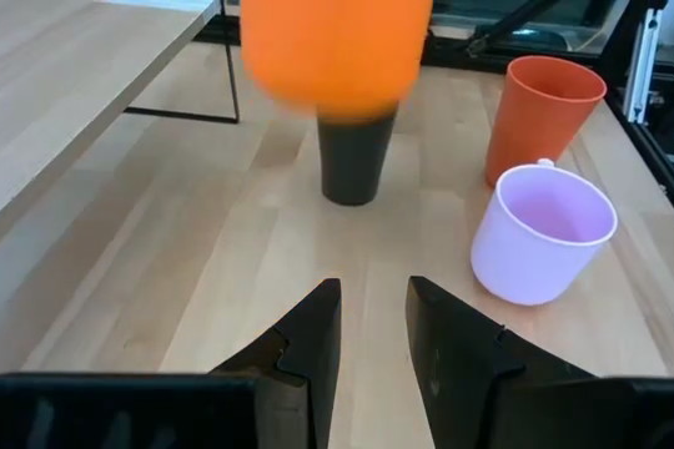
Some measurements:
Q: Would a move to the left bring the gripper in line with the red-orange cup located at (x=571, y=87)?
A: no
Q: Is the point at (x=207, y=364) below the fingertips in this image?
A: Yes.
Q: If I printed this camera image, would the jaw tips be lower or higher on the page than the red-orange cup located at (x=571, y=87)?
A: In the camera image, the jaw tips appear lower than the red-orange cup located at (x=571, y=87).
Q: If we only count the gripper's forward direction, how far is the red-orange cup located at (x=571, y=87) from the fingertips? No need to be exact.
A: That'd be 32 centimeters.
